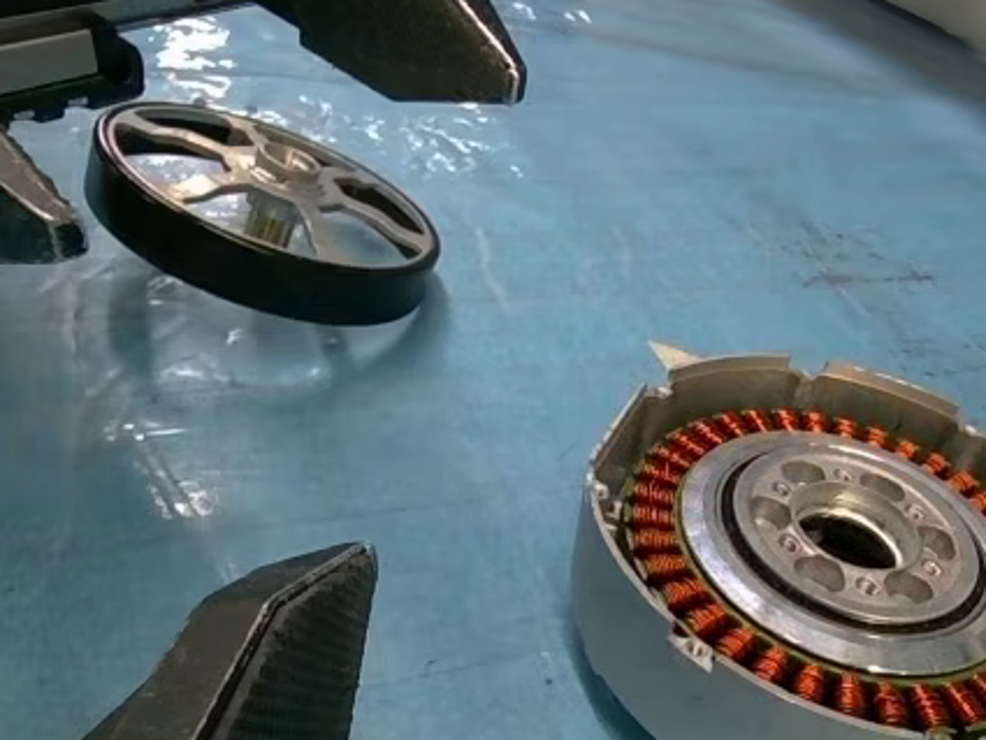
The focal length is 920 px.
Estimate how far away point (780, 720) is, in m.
0.124
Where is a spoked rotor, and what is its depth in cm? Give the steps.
Position in the image: (267, 205)
Edge pixels: (89, 156), (430, 275)
Apparent size = √((430 - 89)² + (275 - 156)²) = 361 px
Real size ≈ 7.9 cm
Depth = focal length · real size / apparent size = 920 · 7.9 / 361 = 20.1 cm
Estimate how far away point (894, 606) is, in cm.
14.2
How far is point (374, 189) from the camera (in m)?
0.257
